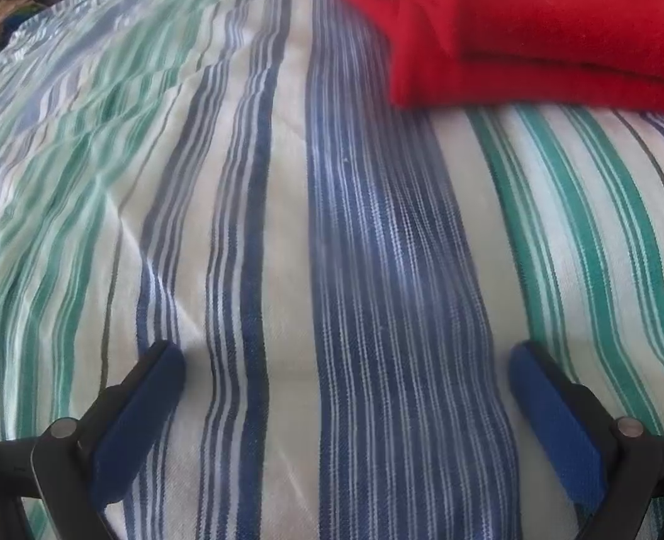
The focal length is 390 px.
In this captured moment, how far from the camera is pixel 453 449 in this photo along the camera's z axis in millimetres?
81

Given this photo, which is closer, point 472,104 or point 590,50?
point 590,50

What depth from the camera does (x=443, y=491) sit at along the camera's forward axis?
7.6 centimetres

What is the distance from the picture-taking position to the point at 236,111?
0.513 feet

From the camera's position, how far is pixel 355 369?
0.095 m

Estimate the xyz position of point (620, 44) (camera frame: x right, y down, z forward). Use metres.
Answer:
(0.103, -0.077, 0.091)

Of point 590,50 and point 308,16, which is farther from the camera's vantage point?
point 308,16

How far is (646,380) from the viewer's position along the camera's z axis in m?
0.075

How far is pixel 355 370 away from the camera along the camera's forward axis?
9.5cm

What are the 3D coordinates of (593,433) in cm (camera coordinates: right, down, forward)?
(5.1, 3.4, 5.9)

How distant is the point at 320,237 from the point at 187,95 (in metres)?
0.122

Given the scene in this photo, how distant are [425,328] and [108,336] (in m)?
0.099

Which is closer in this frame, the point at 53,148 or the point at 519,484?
the point at 519,484

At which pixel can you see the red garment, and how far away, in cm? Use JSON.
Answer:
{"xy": [549, 12], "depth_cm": 9.4}

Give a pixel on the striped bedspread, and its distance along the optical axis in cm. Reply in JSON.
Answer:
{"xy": [337, 257], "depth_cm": 11.2}

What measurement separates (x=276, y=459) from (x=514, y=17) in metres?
0.147

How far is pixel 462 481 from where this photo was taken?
7.6cm

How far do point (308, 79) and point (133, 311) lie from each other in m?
0.121

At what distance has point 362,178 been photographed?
0.124 meters
